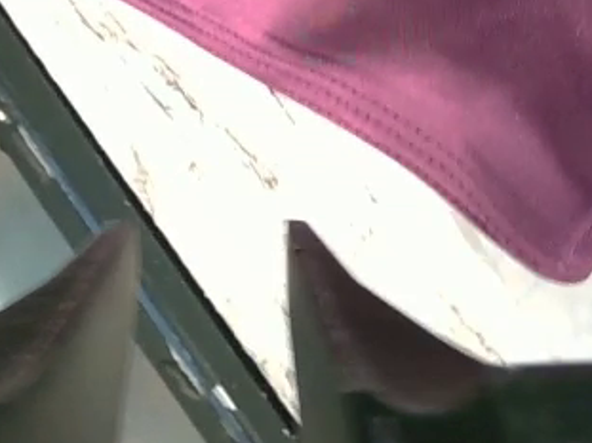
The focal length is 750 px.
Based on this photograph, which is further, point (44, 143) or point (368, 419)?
point (44, 143)

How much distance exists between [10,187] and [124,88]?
0.823 ft

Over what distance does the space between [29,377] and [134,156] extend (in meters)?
0.260

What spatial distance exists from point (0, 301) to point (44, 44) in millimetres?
533

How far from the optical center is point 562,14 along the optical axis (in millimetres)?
136

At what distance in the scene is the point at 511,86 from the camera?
15.4 centimetres

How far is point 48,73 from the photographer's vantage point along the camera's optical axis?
13.68 inches

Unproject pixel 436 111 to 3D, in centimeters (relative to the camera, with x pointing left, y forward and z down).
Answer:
(-3.3, 17.5, -2.6)

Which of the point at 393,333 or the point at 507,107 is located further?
the point at 507,107

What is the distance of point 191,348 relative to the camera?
41.7 cm

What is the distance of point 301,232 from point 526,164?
0.055 m

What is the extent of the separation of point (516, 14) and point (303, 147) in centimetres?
9.5

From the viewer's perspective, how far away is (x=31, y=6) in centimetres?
31.8

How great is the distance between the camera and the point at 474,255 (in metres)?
0.199

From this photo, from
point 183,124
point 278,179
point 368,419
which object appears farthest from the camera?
point 183,124

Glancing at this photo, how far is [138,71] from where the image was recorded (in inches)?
10.95

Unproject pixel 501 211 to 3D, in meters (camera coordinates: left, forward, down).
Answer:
(-0.046, 0.172, -0.002)

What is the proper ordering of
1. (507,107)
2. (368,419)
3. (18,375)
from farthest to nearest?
(507,107), (18,375), (368,419)

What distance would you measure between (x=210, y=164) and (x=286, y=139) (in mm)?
56

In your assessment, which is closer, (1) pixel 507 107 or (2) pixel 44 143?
(1) pixel 507 107

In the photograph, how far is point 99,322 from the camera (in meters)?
0.099

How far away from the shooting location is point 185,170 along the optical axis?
0.975ft

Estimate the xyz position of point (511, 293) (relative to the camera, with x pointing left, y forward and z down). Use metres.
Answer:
(-0.054, 0.198, 0.018)
